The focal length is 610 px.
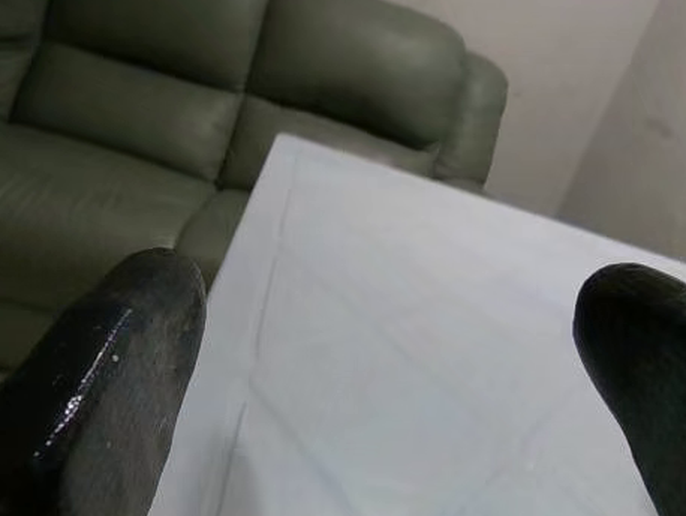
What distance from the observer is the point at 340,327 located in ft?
1.261

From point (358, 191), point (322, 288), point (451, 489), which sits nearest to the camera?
point (451, 489)

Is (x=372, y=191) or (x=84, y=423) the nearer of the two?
(x=84, y=423)

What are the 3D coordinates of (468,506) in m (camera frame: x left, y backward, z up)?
(-0.056, -0.274, -0.110)

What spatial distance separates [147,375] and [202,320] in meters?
0.028

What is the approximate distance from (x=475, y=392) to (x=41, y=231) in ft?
2.855

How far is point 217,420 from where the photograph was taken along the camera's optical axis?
0.884 feet

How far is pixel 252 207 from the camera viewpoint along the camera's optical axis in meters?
0.528

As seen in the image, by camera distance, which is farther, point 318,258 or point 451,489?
point 318,258

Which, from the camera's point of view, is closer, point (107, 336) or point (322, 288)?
point (107, 336)

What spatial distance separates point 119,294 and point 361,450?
224 millimetres

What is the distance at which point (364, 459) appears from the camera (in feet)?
0.918

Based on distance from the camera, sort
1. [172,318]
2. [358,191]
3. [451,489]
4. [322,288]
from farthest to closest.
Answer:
1. [358,191]
2. [322,288]
3. [451,489]
4. [172,318]

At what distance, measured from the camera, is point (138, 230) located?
105.5 centimetres

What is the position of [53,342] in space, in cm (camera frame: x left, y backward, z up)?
(3.3, -6.9, -0.9)

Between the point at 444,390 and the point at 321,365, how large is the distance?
7.6 centimetres

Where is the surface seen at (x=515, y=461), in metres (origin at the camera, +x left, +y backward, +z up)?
(-0.090, -0.318, -0.105)

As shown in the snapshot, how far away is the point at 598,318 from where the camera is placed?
9.8cm

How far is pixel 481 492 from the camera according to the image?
28.6cm

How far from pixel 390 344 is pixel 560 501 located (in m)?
0.133

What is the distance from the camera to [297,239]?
0.495 meters

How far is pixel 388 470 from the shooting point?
0.915 ft

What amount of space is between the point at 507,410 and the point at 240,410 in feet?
0.540
